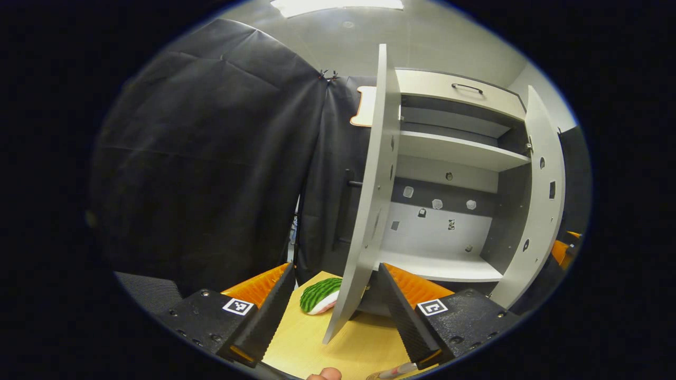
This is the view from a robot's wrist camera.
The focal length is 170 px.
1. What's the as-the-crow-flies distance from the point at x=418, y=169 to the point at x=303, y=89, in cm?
73.2 cm.
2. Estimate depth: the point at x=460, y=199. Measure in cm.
58.4 cm.
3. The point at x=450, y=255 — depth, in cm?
55.2 cm.
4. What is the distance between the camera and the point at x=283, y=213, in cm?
78.0 cm.
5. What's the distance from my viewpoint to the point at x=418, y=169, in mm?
669 mm.
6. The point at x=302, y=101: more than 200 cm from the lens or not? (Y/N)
N.
